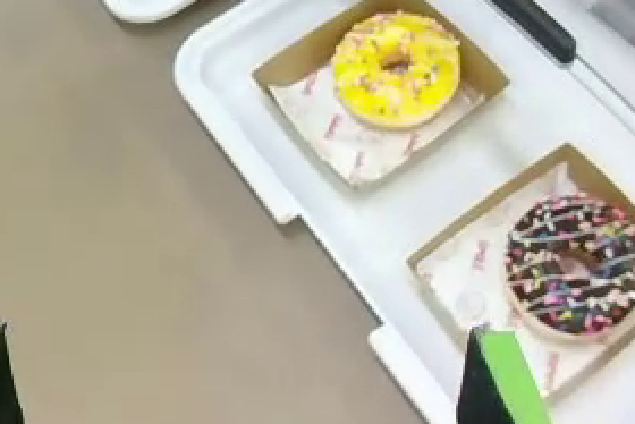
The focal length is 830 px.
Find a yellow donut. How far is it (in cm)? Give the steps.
Position in the image: (400, 64)
Opposite edges: (334, 70), (459, 70)
Span in the image = 459 - 334 = 125 px
Physical span ≈ 9.1 cm
Depth = focal length · physical span / span in the image = 830 · 9.1 / 125 = 60.4 cm
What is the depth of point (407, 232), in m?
0.542
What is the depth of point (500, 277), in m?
0.504
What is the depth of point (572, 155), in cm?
51.6
